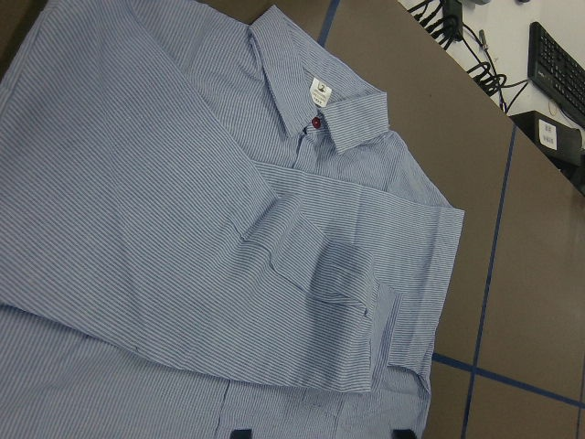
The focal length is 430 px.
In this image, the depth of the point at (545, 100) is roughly 102.5 cm.
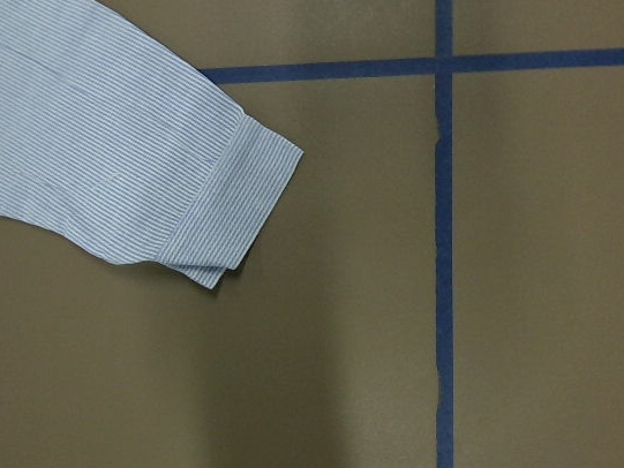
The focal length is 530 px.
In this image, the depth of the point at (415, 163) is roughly 31.7 cm.
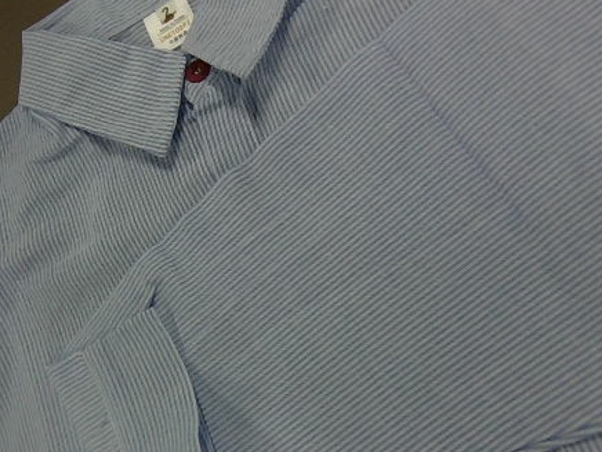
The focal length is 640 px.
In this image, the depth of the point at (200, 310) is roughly 29.2 cm.
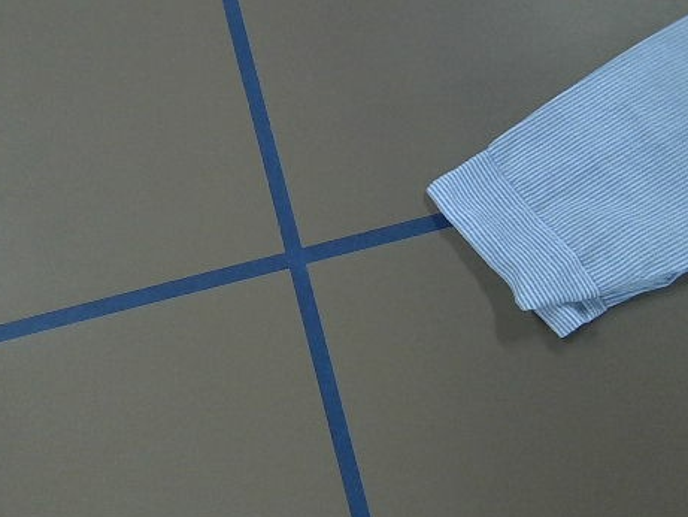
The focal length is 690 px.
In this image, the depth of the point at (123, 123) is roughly 41.7 cm.
